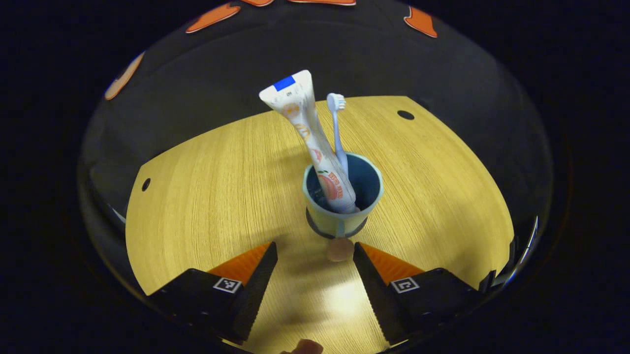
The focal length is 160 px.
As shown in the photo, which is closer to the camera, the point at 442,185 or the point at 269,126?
the point at 442,185

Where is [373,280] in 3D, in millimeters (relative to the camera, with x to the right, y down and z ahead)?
(39, 75, 78)

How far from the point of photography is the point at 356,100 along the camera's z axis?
350 mm

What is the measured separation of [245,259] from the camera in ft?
0.330

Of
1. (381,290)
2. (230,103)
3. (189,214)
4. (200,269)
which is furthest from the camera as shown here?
(230,103)

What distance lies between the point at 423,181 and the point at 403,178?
0.038m

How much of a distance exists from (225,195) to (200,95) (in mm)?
268

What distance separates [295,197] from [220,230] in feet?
0.432

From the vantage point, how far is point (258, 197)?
222mm

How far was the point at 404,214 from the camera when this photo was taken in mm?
188

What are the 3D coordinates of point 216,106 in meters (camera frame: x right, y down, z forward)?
(-0.229, -0.196, 0.280)

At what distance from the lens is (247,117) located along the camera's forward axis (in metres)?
0.343

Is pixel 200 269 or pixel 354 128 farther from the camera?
pixel 354 128

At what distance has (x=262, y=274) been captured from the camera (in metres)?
0.092

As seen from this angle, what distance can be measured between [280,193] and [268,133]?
0.519ft

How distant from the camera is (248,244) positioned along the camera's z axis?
18.4 cm

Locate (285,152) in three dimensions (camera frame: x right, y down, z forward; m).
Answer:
(-0.051, -0.055, 0.268)

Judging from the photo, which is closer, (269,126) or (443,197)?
(443,197)

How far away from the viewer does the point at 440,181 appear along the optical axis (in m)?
0.208

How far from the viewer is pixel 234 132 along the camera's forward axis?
0.318 metres

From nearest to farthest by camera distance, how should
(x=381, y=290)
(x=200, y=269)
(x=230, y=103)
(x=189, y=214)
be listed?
1. (x=381, y=290)
2. (x=200, y=269)
3. (x=189, y=214)
4. (x=230, y=103)

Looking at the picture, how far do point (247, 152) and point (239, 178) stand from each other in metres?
0.068

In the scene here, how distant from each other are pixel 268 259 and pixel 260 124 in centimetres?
31.3
